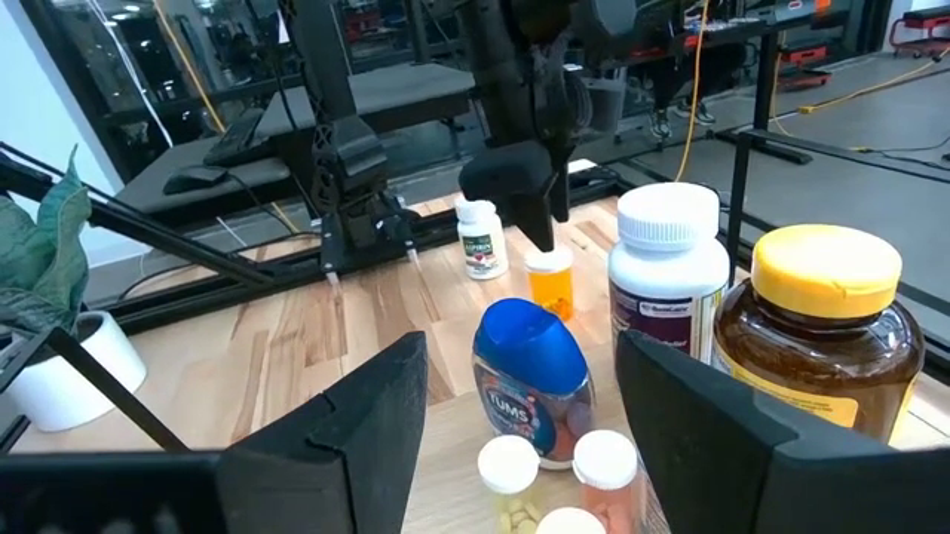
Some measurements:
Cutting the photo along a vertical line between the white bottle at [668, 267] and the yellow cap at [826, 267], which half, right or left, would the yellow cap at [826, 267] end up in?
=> right
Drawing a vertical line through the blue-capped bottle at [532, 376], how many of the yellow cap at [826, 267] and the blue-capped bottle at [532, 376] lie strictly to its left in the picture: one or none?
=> none
